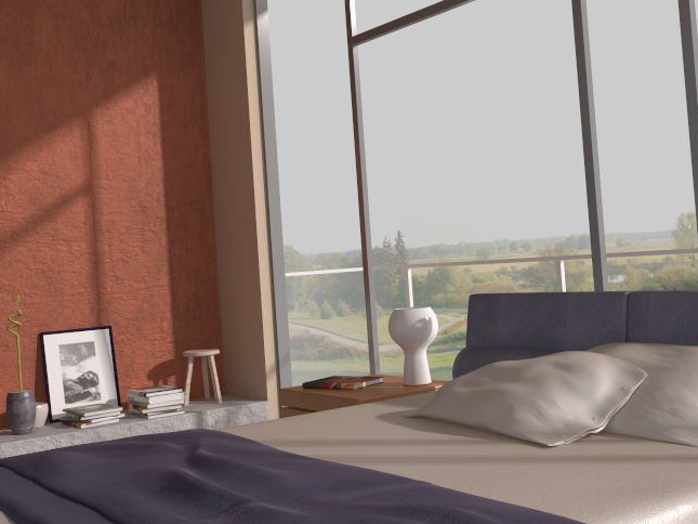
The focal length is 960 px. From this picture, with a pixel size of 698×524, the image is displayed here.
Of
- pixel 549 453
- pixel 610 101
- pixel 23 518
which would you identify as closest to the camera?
pixel 23 518

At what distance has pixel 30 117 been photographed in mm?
5976

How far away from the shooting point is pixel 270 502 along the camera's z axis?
2.20m

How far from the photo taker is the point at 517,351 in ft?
12.0

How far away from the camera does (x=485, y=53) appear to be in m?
22.9

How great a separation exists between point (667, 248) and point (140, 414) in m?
18.9

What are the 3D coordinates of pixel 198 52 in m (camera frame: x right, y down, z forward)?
(-1.06, -1.47, 6.67)

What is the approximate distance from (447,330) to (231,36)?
17209 millimetres

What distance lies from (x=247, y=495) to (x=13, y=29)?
14.9 ft

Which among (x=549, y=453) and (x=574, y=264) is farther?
(x=574, y=264)

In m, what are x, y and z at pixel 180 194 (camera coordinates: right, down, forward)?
(-1.16, -0.46, 6.55)

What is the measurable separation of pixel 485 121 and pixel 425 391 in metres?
19.3

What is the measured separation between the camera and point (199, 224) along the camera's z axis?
663 cm

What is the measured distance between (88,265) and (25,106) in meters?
1.08

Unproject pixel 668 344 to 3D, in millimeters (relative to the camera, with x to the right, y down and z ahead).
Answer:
(1032, 267, 3128)

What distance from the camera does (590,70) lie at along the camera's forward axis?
4078mm

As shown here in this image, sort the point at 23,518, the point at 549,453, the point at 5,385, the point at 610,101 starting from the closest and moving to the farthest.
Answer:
1. the point at 23,518
2. the point at 549,453
3. the point at 5,385
4. the point at 610,101

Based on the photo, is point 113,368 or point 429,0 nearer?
point 113,368

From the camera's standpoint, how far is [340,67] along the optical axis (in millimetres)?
23147

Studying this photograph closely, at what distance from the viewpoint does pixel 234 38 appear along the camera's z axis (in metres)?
6.33

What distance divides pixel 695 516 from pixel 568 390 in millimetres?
850

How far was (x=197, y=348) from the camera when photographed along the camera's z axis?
21.6 feet

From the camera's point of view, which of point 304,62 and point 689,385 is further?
point 304,62
